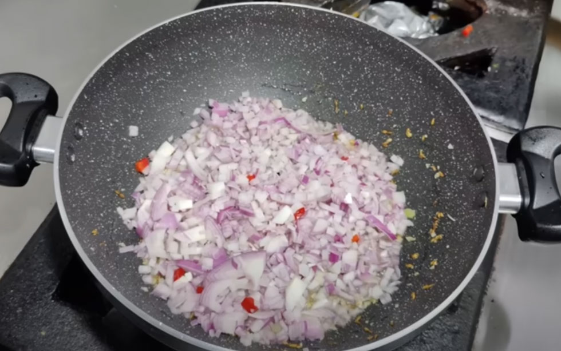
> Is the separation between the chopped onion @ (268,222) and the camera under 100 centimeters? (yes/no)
Yes.
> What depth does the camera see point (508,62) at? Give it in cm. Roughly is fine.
Approx. 50 centimeters.
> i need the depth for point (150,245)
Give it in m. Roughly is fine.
Approx. 0.42 meters.
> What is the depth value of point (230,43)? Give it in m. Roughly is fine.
Approx. 0.48 meters.
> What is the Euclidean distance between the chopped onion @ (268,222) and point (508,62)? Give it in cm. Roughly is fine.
Approx. 20 centimeters.
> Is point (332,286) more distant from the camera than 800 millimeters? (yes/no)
No.
